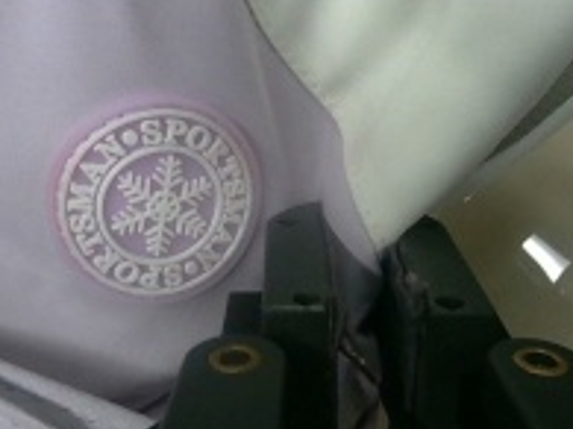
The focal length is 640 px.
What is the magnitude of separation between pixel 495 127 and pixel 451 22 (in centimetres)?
1.6

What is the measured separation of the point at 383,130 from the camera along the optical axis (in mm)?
92

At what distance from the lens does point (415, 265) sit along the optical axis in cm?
8.7

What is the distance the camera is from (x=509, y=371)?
69 mm

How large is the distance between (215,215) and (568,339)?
0.112 m

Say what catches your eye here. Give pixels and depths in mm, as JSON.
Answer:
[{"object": "lilac ski glove", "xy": [33, 101], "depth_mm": 86}]

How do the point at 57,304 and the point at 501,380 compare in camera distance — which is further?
the point at 57,304

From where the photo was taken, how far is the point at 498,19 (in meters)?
0.088

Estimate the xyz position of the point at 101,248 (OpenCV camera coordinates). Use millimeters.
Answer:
(-26, 5, 89)

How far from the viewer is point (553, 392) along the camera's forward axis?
2.54 inches

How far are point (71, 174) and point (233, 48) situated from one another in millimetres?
28

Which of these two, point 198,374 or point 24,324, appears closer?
point 198,374

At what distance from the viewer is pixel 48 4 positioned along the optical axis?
0.278 feet

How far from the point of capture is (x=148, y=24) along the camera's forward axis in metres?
0.087

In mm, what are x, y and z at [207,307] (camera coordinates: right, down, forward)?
(-11, 13, 93)

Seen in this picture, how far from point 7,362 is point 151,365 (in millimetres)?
19

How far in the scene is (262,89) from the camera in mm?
91
